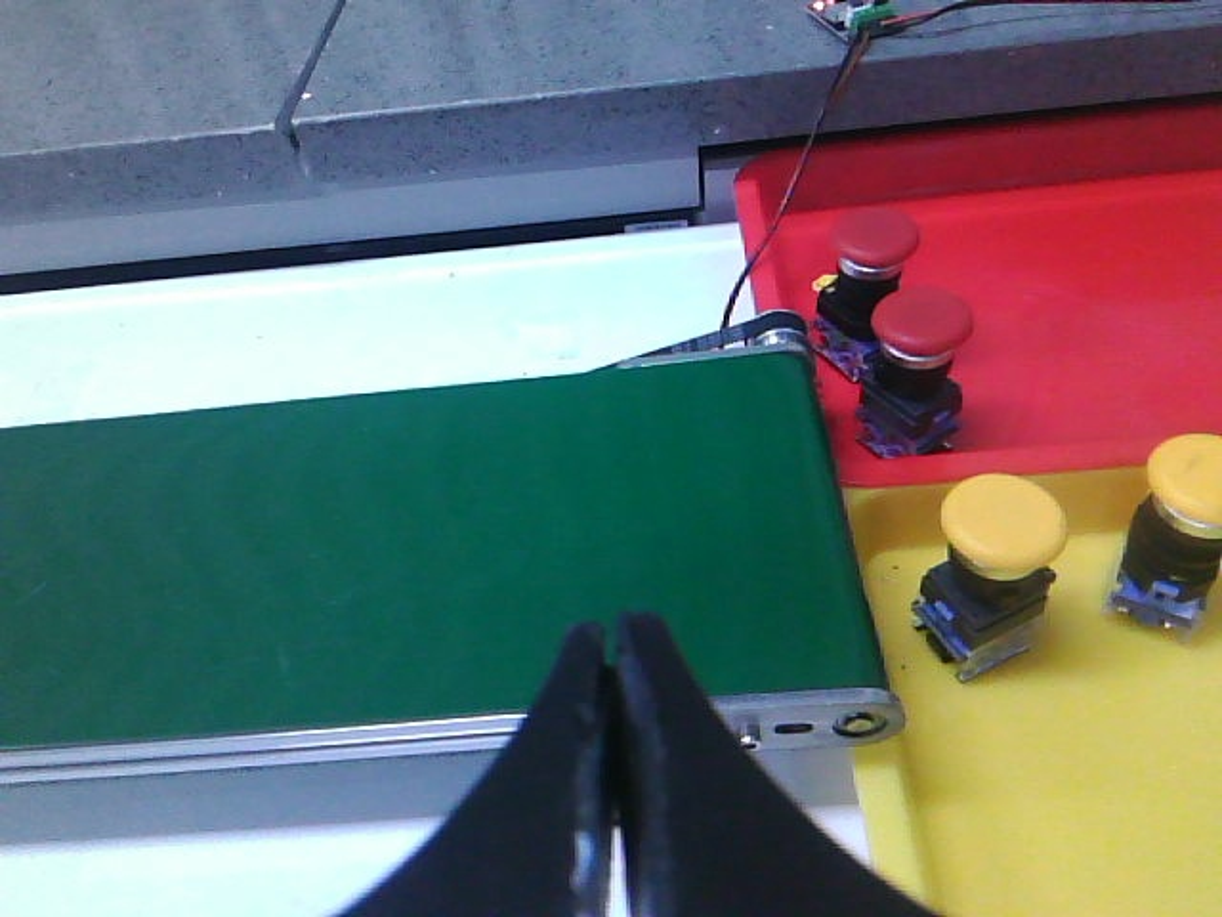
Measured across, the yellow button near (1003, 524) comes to 3.6 centimetres.
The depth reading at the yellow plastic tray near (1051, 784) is 31.2 centimetres.
